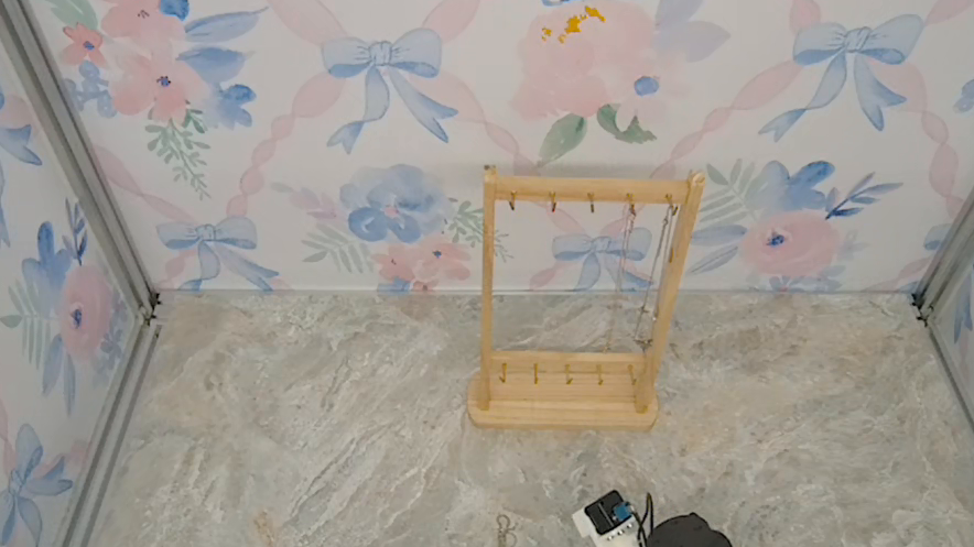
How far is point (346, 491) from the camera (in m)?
1.027
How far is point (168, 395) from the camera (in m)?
1.121
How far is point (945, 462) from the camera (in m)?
1.057
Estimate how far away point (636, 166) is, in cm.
109.3
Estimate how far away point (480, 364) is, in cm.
102.2
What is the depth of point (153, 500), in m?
1.015
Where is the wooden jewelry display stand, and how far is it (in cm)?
(516, 389), 111.3 cm
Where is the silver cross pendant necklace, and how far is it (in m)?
(625, 252), 1.243 m
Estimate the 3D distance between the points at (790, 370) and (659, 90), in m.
0.425
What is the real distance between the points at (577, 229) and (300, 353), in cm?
43.5
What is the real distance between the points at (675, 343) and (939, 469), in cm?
37.2
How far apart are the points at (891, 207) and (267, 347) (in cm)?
90.1
